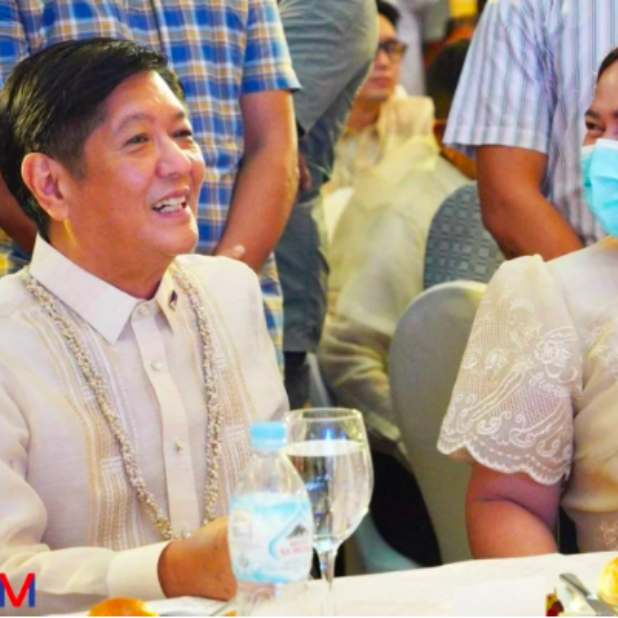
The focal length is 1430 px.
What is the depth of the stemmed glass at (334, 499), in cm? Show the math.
Edges: (294, 410), (334, 614)
Physical span: about 22.4 cm
Span in pixels = sqrt((334 - 294)^2 + (614 - 410)^2) = 208 px
Depth = focal length * physical span / span in pixels = 1430 * 22.4 / 208 = 154.0 cm
